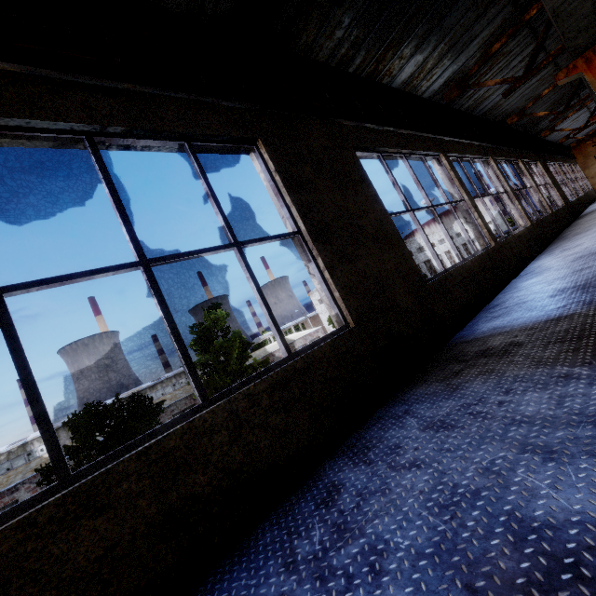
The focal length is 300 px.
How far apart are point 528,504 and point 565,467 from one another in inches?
11.5

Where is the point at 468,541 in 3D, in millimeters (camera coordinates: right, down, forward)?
(747, 1065, 1303)

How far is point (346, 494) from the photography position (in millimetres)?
2047

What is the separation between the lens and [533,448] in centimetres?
165

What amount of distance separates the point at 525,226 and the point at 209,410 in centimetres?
1130

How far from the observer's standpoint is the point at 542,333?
3119 mm

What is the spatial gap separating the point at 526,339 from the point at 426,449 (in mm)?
1961

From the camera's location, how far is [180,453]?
6.85 feet

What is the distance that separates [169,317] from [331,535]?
74.7 inches

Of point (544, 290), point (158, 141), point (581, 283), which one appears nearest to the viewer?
point (158, 141)

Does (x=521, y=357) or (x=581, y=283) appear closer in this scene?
(x=521, y=357)

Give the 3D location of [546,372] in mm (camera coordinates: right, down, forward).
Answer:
(1960, 585, 2354)

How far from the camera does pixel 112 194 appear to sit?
2559 millimetres

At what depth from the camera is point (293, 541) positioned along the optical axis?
6.06 feet

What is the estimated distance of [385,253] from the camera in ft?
14.5

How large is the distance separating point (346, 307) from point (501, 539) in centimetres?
249

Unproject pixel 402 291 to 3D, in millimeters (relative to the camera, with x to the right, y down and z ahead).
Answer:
(1520, -101, 4324)

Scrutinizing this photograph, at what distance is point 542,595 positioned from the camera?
997 mm

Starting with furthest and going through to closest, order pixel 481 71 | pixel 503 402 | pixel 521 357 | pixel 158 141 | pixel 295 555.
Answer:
pixel 481 71 → pixel 158 141 → pixel 521 357 → pixel 503 402 → pixel 295 555

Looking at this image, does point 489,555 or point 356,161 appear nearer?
point 489,555

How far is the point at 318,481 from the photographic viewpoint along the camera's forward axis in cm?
240

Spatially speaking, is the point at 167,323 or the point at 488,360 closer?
the point at 167,323

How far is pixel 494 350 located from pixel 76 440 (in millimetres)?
17560
